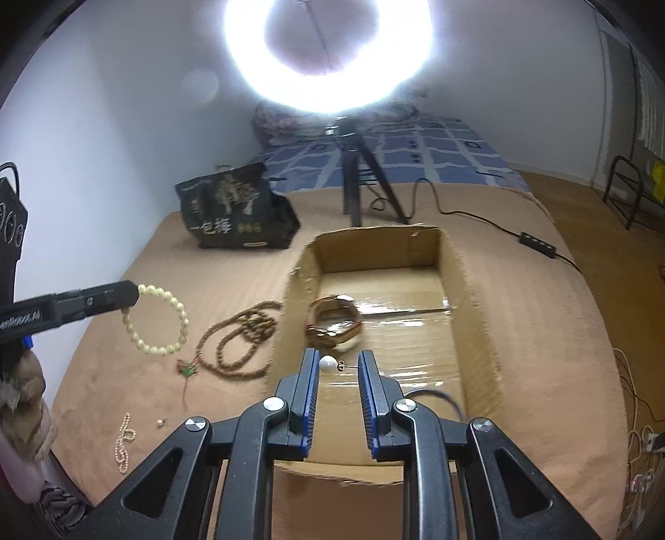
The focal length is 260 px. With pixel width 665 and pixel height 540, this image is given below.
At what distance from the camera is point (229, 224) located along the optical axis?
0.421 meters

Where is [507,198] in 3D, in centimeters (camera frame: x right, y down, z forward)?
(36.5, -19.0, 42.5)

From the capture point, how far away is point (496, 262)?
0.311 metres

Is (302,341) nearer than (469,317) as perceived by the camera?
No

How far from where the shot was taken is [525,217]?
0.374m

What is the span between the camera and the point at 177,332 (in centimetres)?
33.2

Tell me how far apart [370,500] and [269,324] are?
0.750 ft

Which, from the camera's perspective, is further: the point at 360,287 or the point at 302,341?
the point at 360,287

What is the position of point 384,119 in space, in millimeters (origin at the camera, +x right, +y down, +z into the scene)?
(210, -716, 890)

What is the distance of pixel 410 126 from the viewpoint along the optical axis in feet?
3.010

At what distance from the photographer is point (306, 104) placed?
27.0cm

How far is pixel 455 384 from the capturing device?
20.9 centimetres

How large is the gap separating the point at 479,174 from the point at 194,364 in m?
0.725

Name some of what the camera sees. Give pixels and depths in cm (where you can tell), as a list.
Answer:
- box (474, 309): 20.2 cm
- tan cover (120, 334): 35.3 cm
- pearl stud (327, 364): 12.3 cm
- short pearl strand (124, 444)
- tiny stud (160, 422): 22.9 cm
- brown band (335, 322)

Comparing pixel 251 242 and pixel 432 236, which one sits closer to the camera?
pixel 432 236

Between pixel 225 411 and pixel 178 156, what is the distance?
2.627 feet

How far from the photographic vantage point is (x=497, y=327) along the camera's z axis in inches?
9.65

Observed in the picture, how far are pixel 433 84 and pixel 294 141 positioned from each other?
0.878 meters
